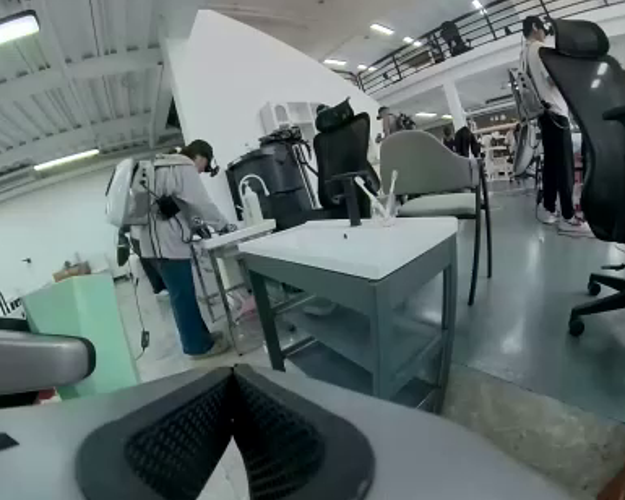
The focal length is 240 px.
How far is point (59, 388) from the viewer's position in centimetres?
7.8

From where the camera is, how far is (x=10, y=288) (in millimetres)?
2466

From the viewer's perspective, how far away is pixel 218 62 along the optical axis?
8.057 feet

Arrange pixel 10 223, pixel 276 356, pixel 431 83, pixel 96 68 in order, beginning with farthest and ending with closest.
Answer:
pixel 431 83 > pixel 10 223 > pixel 96 68 > pixel 276 356

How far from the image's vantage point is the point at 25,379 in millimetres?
58

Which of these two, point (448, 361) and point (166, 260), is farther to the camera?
point (166, 260)

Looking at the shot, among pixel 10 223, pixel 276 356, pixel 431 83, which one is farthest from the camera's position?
pixel 431 83

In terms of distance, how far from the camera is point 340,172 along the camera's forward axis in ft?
5.468

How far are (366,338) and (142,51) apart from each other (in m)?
3.172

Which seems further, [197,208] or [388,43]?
[388,43]

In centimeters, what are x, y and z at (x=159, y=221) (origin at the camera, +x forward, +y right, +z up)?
(119.1, -84.3, 16.3)

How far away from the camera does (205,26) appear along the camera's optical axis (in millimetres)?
2321

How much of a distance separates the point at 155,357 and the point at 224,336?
60.0 centimetres

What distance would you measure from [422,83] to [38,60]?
693.5 centimetres

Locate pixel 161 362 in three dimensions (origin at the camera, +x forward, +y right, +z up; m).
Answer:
(1.469, -1.049, -0.850)

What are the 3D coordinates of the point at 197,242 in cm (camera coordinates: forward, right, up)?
(135.4, -67.9, 4.3)

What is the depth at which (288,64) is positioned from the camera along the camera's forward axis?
3279 millimetres

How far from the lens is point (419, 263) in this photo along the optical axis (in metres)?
0.587

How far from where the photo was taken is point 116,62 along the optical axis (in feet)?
5.212

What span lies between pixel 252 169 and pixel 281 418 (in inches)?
77.32

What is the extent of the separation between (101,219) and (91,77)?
3201 millimetres

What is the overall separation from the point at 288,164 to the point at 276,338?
1329 millimetres

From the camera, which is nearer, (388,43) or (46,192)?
(46,192)
